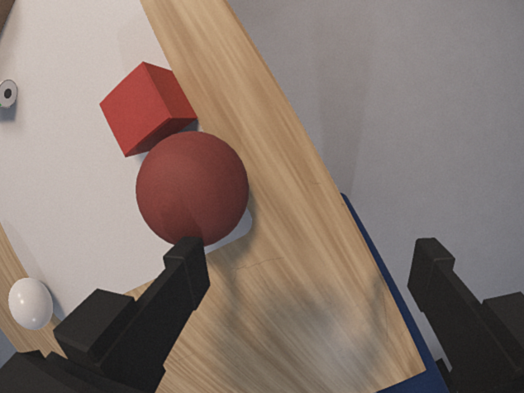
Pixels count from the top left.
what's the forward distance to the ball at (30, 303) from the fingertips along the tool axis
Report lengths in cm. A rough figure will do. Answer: Estimated 1 cm.
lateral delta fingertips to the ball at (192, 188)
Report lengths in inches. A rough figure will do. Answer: Should be 2 in left.
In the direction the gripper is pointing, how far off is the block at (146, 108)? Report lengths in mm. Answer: 18 mm along the approach axis.
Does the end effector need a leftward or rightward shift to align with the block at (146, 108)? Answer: My answer: left.
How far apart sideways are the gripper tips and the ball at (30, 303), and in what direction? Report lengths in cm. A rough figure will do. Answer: About 27 cm left.
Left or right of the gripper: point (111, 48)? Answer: left
